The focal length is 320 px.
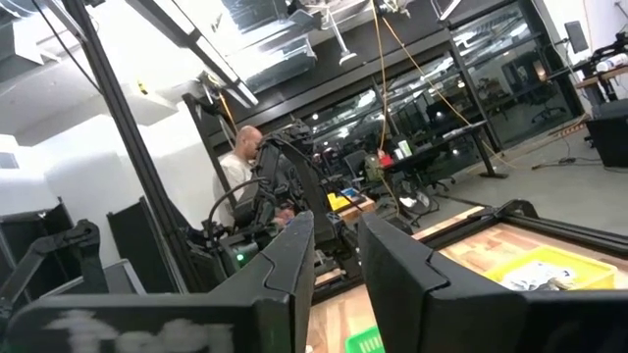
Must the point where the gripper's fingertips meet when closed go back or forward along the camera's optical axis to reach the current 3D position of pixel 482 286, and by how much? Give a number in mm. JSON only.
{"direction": "back", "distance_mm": 49}

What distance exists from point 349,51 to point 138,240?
363.3 cm

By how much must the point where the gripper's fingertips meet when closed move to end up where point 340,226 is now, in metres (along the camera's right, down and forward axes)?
(0.055, 0.099, 0.654)

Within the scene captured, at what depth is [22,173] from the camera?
3116 mm

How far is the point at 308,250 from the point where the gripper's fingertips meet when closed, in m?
0.031

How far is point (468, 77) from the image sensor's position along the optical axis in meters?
4.533

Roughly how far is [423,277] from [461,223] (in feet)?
2.761

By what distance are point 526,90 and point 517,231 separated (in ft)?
15.910

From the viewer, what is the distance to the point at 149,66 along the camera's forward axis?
3.099 metres

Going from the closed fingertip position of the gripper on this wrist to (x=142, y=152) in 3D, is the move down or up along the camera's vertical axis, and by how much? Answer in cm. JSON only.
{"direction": "up", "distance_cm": 7.6}

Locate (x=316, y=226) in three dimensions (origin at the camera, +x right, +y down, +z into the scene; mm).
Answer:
(7, 117, 742)

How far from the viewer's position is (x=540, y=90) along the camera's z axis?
14.818 ft

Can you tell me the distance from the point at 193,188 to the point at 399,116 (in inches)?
116.63

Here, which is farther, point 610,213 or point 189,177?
point 189,177

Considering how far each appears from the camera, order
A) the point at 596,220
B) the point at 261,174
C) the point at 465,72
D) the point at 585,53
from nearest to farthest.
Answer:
the point at 261,174
the point at 596,220
the point at 585,53
the point at 465,72

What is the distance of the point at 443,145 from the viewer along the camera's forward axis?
4555mm

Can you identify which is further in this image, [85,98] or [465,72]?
[465,72]

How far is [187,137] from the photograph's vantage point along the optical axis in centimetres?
334.4

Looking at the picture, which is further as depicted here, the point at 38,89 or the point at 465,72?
the point at 465,72

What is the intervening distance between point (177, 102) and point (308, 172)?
3080mm

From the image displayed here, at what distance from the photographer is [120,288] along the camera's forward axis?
2.083 metres

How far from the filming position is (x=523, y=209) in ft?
2.443

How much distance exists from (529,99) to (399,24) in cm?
214.2

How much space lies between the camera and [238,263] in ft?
1.787

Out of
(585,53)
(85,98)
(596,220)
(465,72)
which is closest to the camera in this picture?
(596,220)

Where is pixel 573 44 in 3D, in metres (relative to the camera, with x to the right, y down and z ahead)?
(3.110, -1.579, 3.784)

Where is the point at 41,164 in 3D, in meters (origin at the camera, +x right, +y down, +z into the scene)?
(-2.851, -0.129, 3.320)
